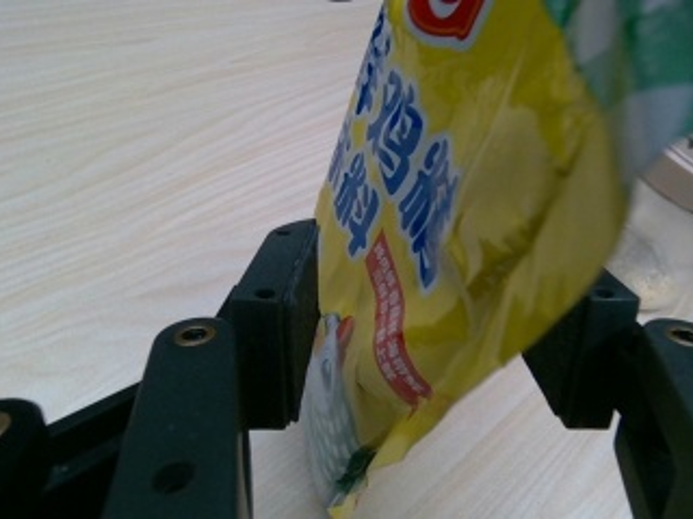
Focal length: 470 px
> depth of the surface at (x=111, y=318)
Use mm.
226
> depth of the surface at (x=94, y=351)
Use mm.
215
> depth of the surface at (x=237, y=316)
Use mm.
80
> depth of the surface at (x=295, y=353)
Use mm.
84
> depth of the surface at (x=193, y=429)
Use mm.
57
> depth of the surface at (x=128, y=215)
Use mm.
267
